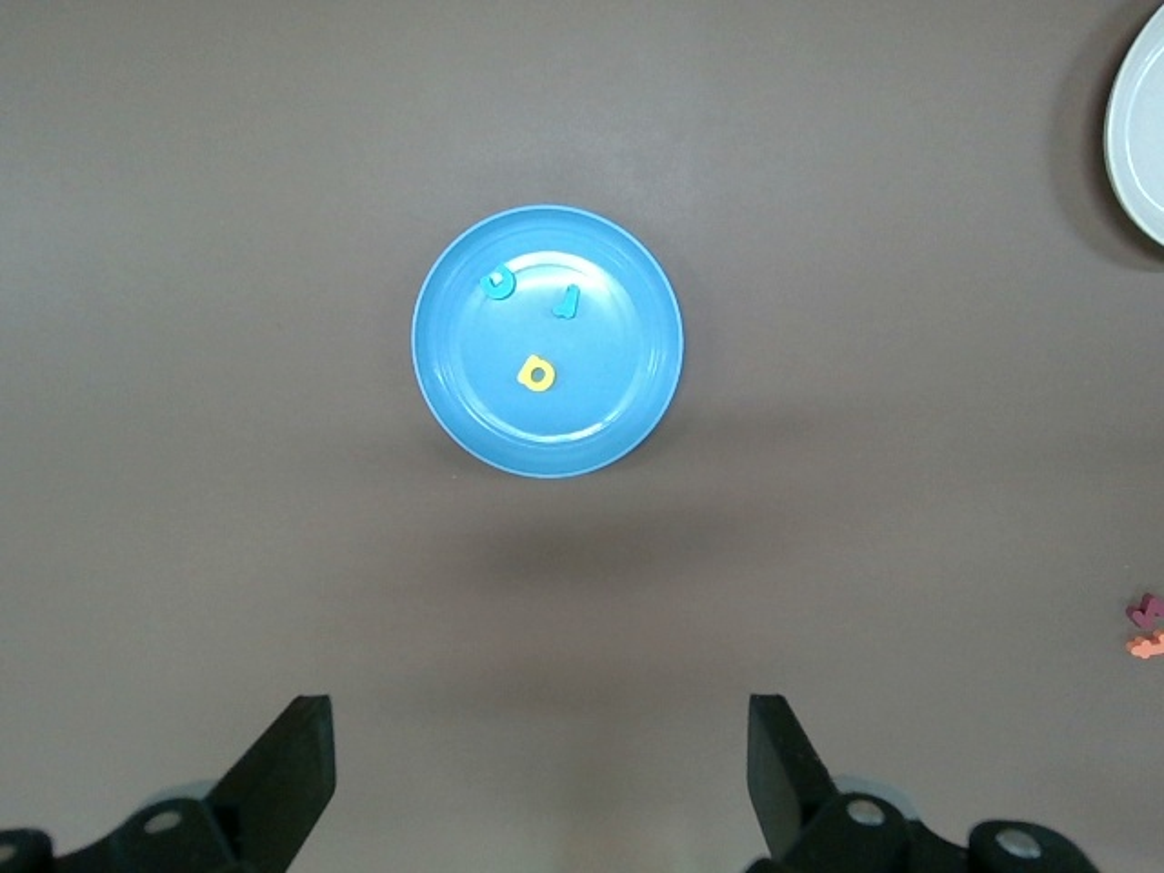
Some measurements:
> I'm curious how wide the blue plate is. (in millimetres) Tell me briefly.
Somewhere near 197 millimetres.
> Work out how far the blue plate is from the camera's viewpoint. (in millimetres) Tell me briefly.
Maybe 529 millimetres.
